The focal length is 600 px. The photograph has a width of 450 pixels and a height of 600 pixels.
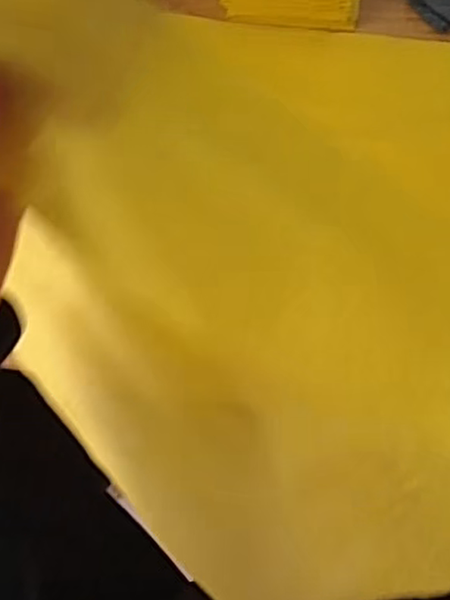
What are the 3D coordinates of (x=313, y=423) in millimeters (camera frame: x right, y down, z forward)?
(76, 103, 520)

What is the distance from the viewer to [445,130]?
0.490 meters

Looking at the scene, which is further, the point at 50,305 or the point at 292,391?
the point at 292,391

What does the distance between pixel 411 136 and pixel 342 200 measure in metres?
0.084

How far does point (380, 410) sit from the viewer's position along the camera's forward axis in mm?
516

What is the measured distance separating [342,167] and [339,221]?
48 mm

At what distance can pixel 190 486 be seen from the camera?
0.501 m

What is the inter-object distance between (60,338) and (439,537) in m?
0.335

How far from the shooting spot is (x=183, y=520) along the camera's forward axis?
497mm

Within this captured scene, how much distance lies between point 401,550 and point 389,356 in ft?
0.495

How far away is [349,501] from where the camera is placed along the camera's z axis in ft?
1.682

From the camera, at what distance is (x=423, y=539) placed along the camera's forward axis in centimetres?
49.4

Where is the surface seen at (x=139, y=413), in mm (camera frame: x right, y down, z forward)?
(-65, 85, 486)

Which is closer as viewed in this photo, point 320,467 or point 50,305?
point 50,305

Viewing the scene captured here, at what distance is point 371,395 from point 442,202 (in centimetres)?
17.7

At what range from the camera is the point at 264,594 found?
500mm

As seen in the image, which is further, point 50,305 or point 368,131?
point 368,131

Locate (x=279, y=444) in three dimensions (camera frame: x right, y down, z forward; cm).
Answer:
(4.7, 11.9, 51.9)

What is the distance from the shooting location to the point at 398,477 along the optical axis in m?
0.507

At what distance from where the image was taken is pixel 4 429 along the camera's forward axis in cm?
43.6

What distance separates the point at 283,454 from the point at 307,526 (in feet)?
0.192
